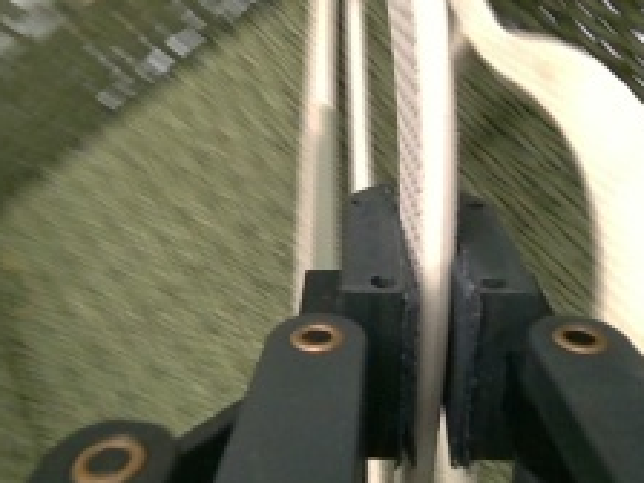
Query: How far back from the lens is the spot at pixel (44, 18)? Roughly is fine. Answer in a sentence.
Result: Along the camera's viewing axis, the spot at pixel (44, 18) is 269 millimeters out.
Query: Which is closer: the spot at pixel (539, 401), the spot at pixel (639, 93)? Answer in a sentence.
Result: Of the two, the spot at pixel (539, 401) and the spot at pixel (639, 93), the one nearest the camera is the spot at pixel (539, 401).
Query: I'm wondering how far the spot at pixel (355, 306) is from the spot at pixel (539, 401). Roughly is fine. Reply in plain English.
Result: Straight-line distance, the spot at pixel (539, 401) to the spot at pixel (355, 306): 25 millimeters.
